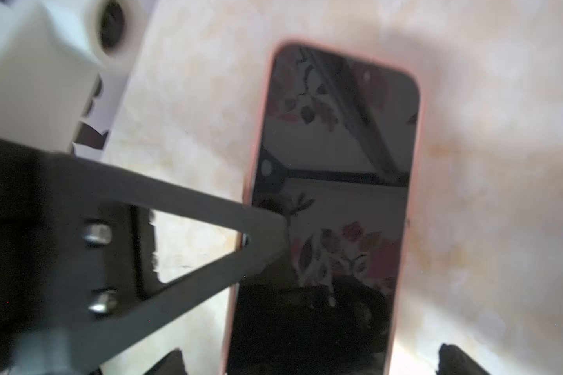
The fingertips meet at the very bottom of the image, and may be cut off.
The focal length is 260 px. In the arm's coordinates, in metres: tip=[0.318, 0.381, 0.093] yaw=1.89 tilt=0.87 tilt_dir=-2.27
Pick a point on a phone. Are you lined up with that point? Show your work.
Phone: at (325, 232)
Going straight down, the gripper lands at: (346, 350)
Offset right in the picture ≈ -0.002 m
Offset up in the picture ≈ 0.047 m
Picture right, in the arm's axes = (cos(yaw), sin(yaw)) = (cos(1.89), sin(1.89)) = (-0.314, 0.949)
Picture up, in the arm's axes = (-sin(yaw), cos(yaw)) = (-0.949, -0.314)
Move = offset right × picture right + offset up × picture up = -0.002 × (-0.314, 0.949) + 0.047 × (-0.949, -0.314) = (-0.044, -0.017) m
Goal = tip + move = (0.318, 0.381) + (-0.044, -0.017) = (0.274, 0.364) m
Length of the move = √((-0.044)² + (-0.017)²) = 0.047 m
Lined up (within 0.02 m)? 0.047 ≥ 0.02, so no
